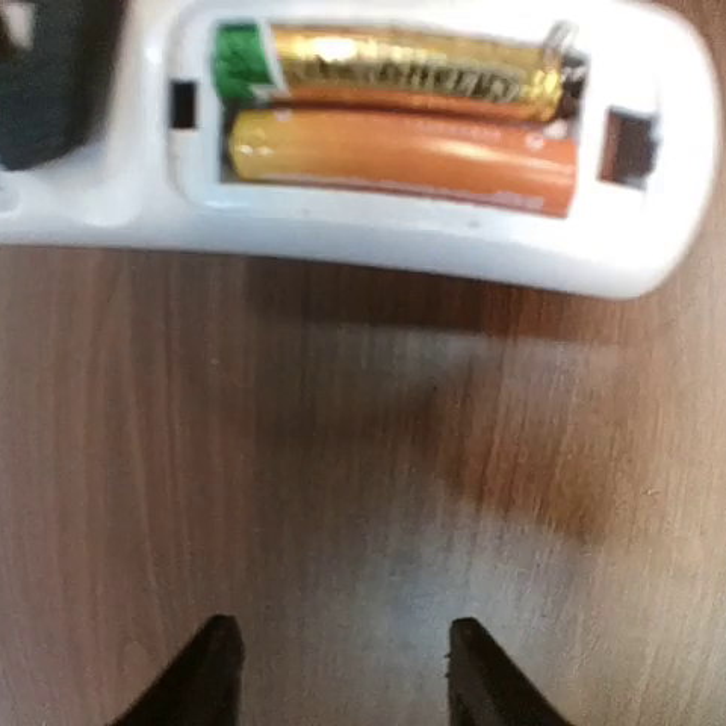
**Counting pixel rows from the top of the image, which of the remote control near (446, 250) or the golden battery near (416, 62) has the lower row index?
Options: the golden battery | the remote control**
the golden battery

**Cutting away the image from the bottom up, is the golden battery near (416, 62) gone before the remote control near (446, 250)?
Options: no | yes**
no

